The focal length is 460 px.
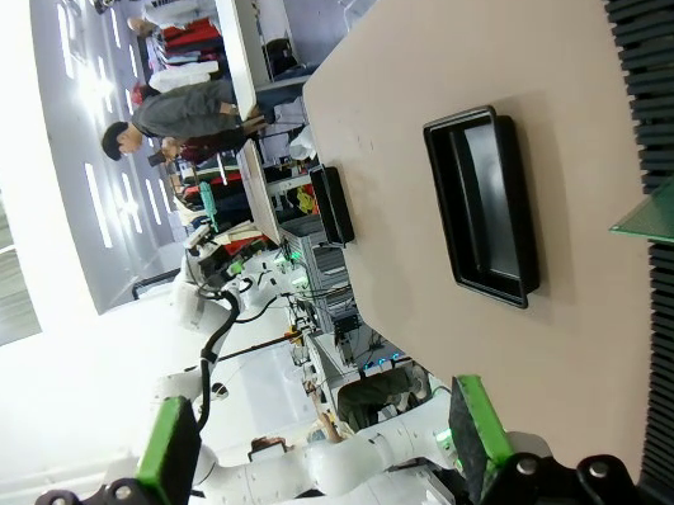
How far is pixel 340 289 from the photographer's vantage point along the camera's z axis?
2.817m

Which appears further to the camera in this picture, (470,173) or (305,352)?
(305,352)

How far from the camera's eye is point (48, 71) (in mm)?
3574

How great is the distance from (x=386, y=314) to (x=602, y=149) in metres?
0.672

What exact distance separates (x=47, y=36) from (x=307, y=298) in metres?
3.728

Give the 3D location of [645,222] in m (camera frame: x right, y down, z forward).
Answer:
(0.151, -0.016, 0.190)

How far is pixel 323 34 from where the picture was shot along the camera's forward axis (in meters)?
3.194

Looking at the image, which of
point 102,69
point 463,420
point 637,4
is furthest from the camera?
point 102,69

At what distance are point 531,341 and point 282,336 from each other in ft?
9.286

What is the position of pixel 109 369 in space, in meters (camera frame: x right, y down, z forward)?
(-2.150, 1.084, 3.879)

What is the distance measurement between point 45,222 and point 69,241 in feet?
0.964

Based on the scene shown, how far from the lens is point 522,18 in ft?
1.071

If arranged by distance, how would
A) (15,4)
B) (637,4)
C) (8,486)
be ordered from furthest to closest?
1. (8,486)
2. (15,4)
3. (637,4)

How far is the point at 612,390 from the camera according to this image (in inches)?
13.50

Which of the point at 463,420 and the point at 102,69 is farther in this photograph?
the point at 102,69

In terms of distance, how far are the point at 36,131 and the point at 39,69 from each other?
23.89 inches

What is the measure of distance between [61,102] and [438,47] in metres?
4.619

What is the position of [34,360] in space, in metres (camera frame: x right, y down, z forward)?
(-2.887, 0.995, 3.639)

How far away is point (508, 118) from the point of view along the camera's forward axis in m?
0.382

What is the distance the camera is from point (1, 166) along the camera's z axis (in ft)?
10.877

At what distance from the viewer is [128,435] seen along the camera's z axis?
3.959m

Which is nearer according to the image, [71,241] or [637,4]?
[637,4]

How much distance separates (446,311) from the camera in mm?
651
